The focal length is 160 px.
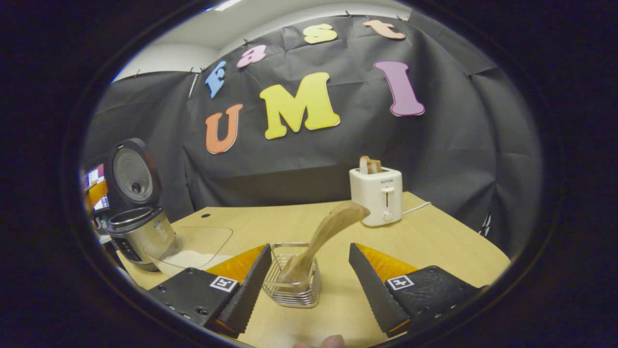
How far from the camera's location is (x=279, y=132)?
669 mm

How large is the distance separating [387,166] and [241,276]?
658mm

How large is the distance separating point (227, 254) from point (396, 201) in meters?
0.511

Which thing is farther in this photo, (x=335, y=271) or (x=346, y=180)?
(x=346, y=180)

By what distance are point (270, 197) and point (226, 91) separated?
32.34 inches

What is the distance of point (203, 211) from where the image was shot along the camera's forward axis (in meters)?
0.816

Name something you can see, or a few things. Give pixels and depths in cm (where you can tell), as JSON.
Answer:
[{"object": "wooden spoon", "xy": [321, 237]}, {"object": "cooker", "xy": [139, 232]}, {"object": "rice container", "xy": [193, 249]}, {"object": "white toaster", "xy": [379, 195], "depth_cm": 40.9}, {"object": "wire chopstick holder", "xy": [293, 277]}]

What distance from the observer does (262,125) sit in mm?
692

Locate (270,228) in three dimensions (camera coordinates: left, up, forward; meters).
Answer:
(0.130, -0.160, 0.523)

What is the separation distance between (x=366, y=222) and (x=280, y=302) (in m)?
0.348

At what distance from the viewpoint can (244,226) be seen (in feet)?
1.837

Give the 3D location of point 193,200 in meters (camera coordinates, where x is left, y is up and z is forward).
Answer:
(0.844, -0.102, 0.946)

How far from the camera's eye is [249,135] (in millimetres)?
722

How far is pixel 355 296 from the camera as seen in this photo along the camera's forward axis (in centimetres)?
19.7

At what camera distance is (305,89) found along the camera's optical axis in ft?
1.895

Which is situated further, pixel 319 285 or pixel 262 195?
pixel 262 195

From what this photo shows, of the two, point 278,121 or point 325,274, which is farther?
point 278,121

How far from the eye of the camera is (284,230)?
496mm
